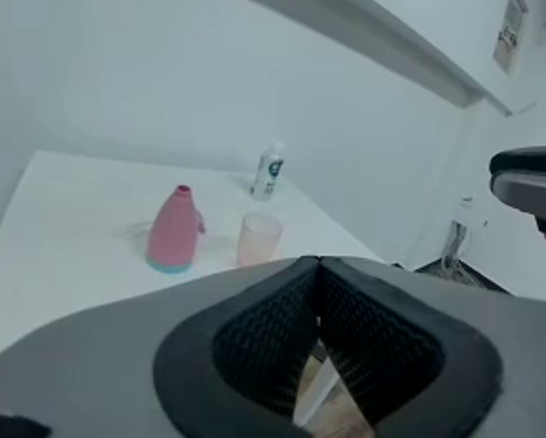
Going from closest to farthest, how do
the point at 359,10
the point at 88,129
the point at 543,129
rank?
1. the point at 88,129
2. the point at 359,10
3. the point at 543,129

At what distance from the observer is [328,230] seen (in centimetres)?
84.4

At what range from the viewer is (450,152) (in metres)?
1.82

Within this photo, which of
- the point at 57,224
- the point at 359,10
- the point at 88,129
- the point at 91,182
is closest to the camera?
the point at 57,224

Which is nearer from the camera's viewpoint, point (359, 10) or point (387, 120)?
point (359, 10)

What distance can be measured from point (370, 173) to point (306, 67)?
72.2 centimetres

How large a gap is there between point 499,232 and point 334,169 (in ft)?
6.28

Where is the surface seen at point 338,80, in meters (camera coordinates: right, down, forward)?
(0.261, -0.552, 1.043)

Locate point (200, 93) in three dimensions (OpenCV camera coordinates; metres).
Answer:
(-0.242, -0.380, 0.844)

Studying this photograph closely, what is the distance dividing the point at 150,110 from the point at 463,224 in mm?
2527

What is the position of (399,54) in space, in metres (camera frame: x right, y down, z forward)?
(0.595, -0.755, 1.109)

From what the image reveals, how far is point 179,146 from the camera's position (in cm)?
91.7

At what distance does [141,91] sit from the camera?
2.513 ft

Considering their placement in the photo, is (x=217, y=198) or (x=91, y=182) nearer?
(x=91, y=182)

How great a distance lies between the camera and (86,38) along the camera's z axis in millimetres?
617

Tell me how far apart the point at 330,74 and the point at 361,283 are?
1.10 meters

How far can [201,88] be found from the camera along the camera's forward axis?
83.6 cm

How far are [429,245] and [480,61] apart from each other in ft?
5.00

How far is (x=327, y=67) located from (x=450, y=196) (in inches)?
66.03

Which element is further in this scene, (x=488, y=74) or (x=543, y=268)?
(x=543, y=268)

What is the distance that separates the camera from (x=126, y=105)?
769mm

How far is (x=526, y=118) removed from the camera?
1802 millimetres

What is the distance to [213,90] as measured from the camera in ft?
2.80
